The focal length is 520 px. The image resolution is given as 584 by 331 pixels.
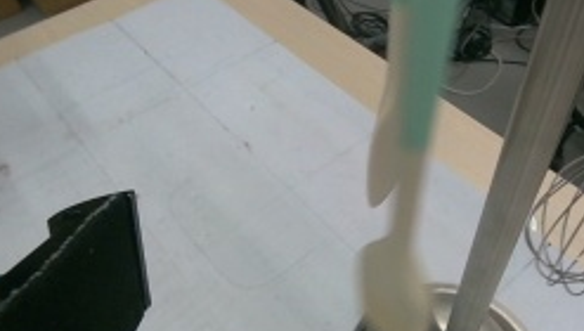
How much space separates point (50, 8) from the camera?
75.42 inches

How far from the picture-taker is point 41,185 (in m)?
0.530

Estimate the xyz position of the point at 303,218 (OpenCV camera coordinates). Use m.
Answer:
(0.012, 0.049, 0.468)

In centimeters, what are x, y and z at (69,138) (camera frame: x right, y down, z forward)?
(-23.6, -2.8, 57.1)

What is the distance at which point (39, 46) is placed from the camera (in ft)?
2.350

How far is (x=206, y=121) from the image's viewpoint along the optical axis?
56.6 cm

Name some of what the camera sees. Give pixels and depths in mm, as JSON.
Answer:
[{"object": "pole", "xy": [528, 178], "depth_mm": 184}]

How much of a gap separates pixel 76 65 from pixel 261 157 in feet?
0.949

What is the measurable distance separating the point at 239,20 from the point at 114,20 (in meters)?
0.170

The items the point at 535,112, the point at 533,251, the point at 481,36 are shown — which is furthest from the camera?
the point at 481,36

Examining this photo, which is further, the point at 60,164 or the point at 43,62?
the point at 43,62

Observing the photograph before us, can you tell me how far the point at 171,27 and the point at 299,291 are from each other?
0.424 meters

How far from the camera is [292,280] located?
1.407 ft

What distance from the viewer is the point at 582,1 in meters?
0.131

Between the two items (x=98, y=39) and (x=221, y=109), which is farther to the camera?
(x=98, y=39)

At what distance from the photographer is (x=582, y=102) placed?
54.55 inches

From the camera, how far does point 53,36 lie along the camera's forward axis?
0.723 metres

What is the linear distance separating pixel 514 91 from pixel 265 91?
112.9 cm
